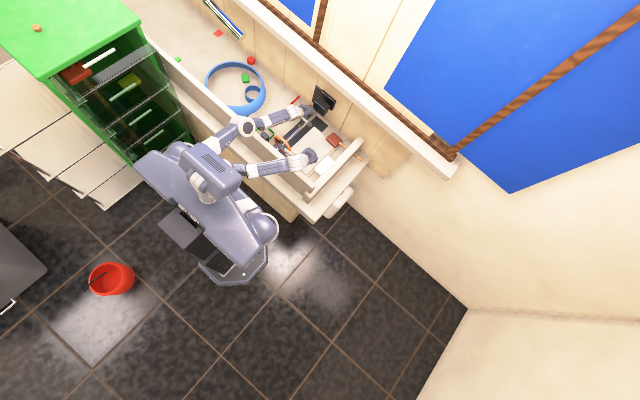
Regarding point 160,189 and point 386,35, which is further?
point 386,35

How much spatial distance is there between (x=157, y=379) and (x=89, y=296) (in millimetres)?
779

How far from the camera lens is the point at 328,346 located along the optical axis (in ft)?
7.77

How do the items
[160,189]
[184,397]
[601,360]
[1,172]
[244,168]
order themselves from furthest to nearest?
[1,172], [184,397], [601,360], [244,168], [160,189]

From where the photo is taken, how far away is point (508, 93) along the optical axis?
1.06 meters

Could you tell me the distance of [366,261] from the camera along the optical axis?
2629 millimetres

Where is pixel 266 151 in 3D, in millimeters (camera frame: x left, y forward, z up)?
(294, 1634, 266)

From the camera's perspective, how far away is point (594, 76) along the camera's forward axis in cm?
86.2

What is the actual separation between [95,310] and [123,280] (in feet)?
1.17

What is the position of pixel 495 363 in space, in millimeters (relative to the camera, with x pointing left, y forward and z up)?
(-1175, 1991, -1094)

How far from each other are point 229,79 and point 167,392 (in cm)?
218.6

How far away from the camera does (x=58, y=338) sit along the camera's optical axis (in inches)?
81.19

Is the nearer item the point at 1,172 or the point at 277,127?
the point at 277,127

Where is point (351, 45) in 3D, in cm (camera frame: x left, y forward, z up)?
(-14.5, 137.1, 71.2)

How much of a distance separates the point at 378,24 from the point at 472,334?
2.36 metres

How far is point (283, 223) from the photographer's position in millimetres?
2592

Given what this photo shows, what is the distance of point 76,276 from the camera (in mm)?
2190

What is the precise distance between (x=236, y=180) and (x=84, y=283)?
2057 millimetres

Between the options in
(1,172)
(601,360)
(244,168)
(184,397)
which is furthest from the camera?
(1,172)

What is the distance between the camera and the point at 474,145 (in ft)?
4.31

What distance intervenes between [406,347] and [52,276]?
276.5 centimetres

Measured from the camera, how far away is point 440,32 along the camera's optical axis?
3.481ft

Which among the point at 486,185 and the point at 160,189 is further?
the point at 486,185
